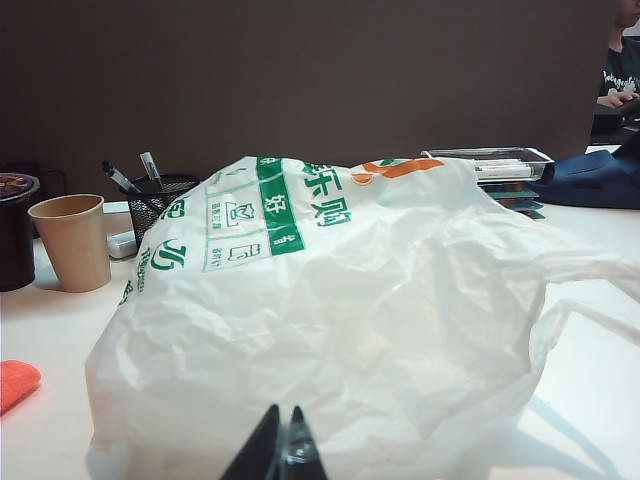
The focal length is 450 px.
From the camera, how far is pixel [460, 178]?
Answer:
about 30.1 centimeters
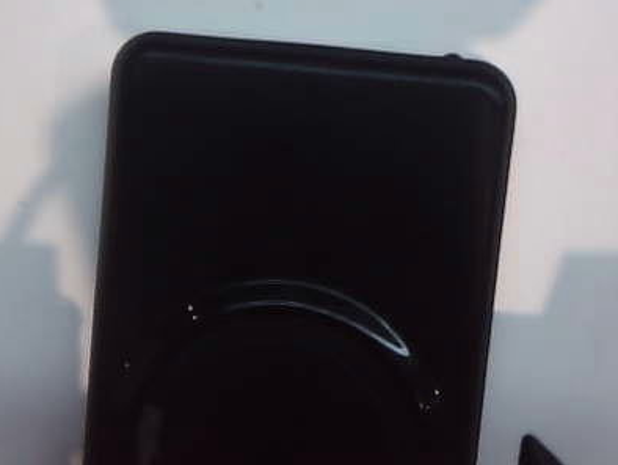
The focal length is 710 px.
From the camera, how far is pixel [178, 157]?
Answer:
about 12.1 centimeters
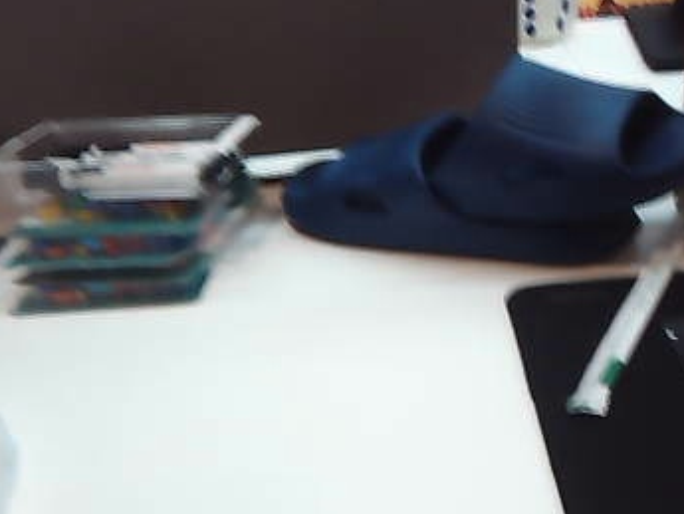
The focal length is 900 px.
From the camera, how far is pixel [54, 354]?
Answer:
about 56.5 centimeters
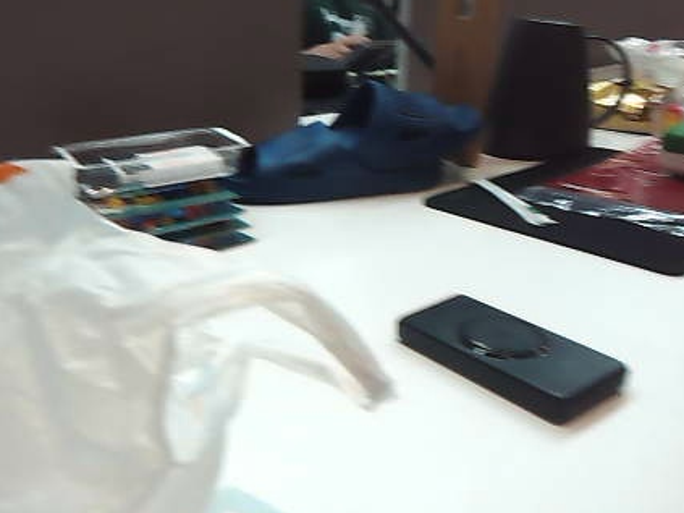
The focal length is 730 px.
From the camera, how far is pixel [624, 102]?
Answer:
about 112.1 centimeters
